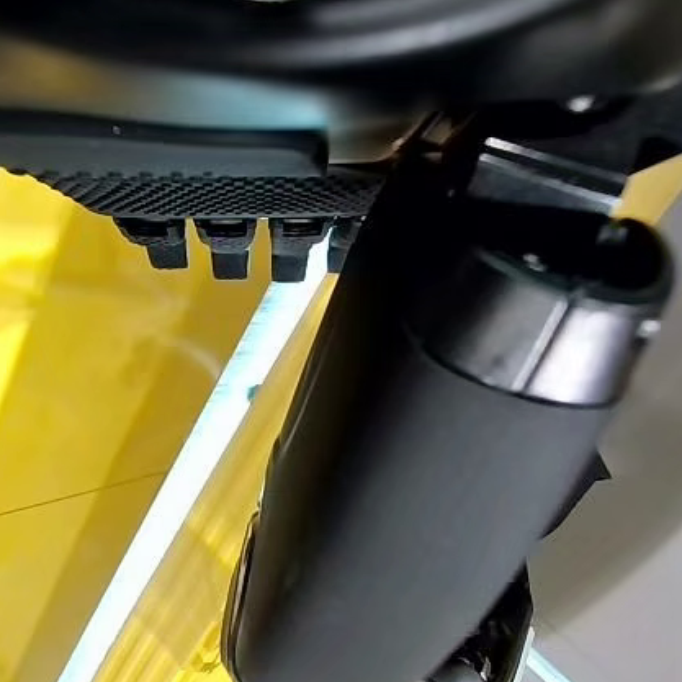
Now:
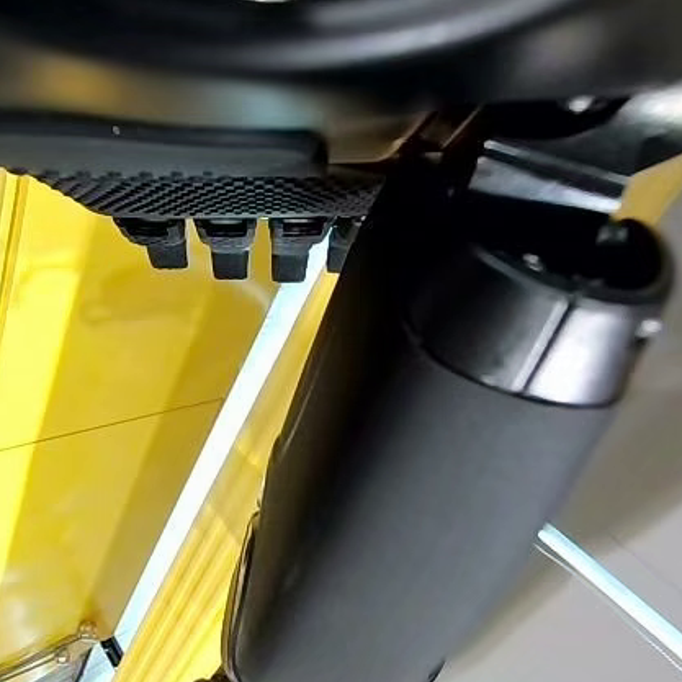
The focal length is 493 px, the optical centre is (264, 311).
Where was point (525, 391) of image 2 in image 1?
on the gripper
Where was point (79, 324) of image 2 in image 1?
[14, 403]
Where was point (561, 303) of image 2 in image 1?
on the gripper
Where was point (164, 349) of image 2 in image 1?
[104, 424]
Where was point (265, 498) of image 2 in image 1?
on the gripper
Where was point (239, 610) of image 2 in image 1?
on the gripper
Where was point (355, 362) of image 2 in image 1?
on the gripper
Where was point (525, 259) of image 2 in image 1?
on the gripper
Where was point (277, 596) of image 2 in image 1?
on the gripper
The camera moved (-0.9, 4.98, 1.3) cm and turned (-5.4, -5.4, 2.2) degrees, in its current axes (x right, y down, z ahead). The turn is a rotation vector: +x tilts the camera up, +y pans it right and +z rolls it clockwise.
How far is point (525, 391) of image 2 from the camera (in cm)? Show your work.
Match in image 1: it moves with the camera, so can't triangulate
Depth by eye ≈ 5.3 cm
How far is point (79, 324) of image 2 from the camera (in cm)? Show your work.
Match in image 1: (14, 403)
Lens distortion: small
With the camera's turn undone = (14, 403) rotated by (5.4, 5.4, -2.2) degrees = (75, 361)
Shift in y = 361 − 324 = 37 px
Pixels from centre = 361 − 311 = 50 px
Depth = (focal length × move down − pixels from centre × move ahead) / shift = (493 × 4.98 − 50 × 1.3) / 37 = (2455.14 − 65) / 37 = 2390.14 / 37 = 64.6 cm
